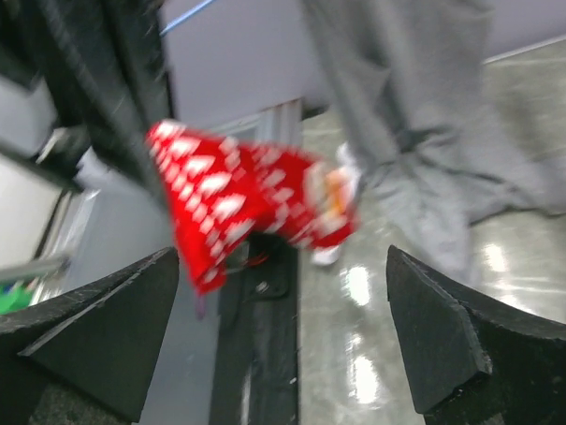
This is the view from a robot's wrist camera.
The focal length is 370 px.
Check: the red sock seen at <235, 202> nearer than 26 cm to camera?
Yes

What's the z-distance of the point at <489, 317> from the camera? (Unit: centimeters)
7.6

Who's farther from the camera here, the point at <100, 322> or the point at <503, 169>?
point at <503, 169>

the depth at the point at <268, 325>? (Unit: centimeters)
50.5

